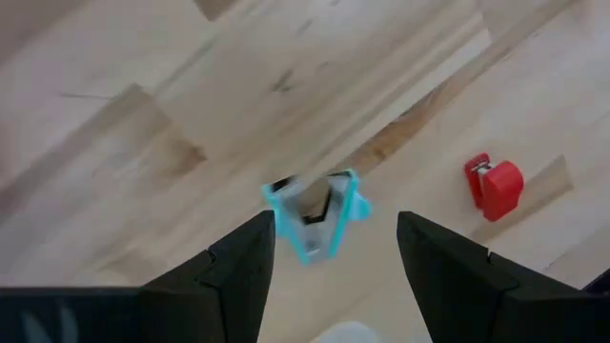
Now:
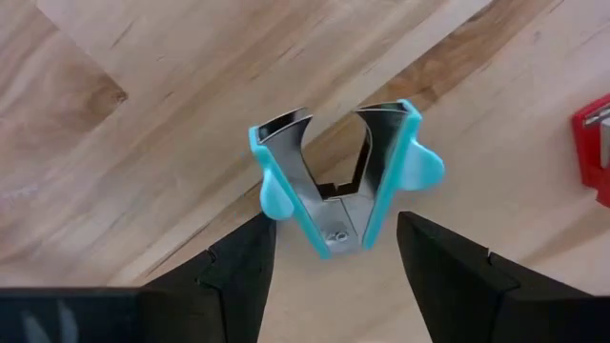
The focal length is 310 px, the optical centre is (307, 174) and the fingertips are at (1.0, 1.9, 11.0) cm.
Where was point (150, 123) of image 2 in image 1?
[217, 175]
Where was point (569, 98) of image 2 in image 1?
[461, 156]
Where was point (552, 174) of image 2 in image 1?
[457, 201]
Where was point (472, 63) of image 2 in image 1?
[405, 137]
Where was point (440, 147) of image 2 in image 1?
[386, 187]
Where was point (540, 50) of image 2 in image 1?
[442, 130]
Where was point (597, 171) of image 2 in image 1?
[481, 199]
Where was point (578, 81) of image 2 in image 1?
[465, 147]
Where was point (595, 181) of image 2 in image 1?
[481, 205]
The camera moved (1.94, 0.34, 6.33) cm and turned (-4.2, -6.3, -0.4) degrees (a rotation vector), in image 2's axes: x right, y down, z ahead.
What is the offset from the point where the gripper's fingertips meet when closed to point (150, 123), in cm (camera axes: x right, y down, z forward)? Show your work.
Same point in image 1: (217, 175)
Lens distortion: small
Corrected for the turn = (217, 175) rotated by (4.2, 6.3, 0.4) degrees = (253, 152)
Shift in x = 253 - 150 = 103 px
Pixels from centre = 253 - 307 = -54 px
Depth = (focal length * move right - pixels from centre * move ahead) / shift = (310 * 1.94 - (-54) * 6.33) / 103 = (601.4 - (-341.82)) / 103 = 943.22 / 103 = 9.2 cm
Right of the camera = (x - centre x) * depth / focal length = (150 - 307) * 9.2 / 310 = -4.7 cm
Down from the camera = (y - centre y) * depth / focal length = (123 - 174) * 9.2 / 310 = -1.5 cm
Offset = (right, down, depth) - fingertips = (-4.7, -1.5, 9.2) - (1.0, 1.9, 11.0) = (-5.7, -3.4, -1.8) cm
If I closed now, would that point be between the fingertips? no
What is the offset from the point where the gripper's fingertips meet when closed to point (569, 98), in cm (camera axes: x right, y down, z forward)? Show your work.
Same point in image 1: (461, 156)
Lens distortion: small
Corrected for the turn = (461, 156) rotated by (4.2, 6.3, 0.4) degrees = (508, 132)
Shift in x = 508 - 569 = -61 px
Pixels from centre = 508 - 307 = 201 px
Depth = (focal length * move right - pixels from centre * move ahead) / shift = (310 * 1.94 - 201 * 6.33) / (-61) = (601.4 - 1272.33) / (-61) = -670.93 / (-61) = 11.0 cm
Right of the camera ~ 9.5 cm
Down from the camera ~ -2.7 cm
Offset = (right, down, depth) - fingertips = (9.5, -2.7, 11.0) - (1.0, 1.9, 11.0) = (8.5, -4.6, 0.0) cm
If I closed now, would that point be between the fingertips? no
